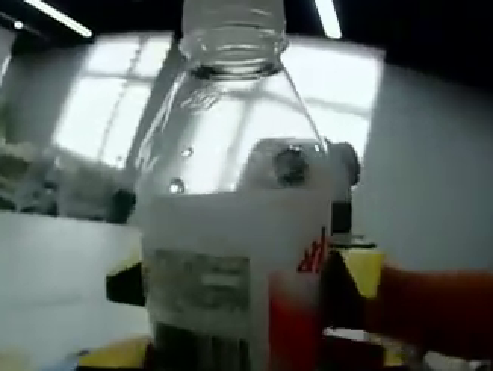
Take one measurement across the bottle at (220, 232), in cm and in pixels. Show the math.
Real span ≈ 4.9 cm
Edges: (141, 227), (327, 239)
Span in the image = √((327 - 141)² + (239 - 227)²) = 186 px
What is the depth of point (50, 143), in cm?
407.7
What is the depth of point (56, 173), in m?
2.760
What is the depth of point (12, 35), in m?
4.095
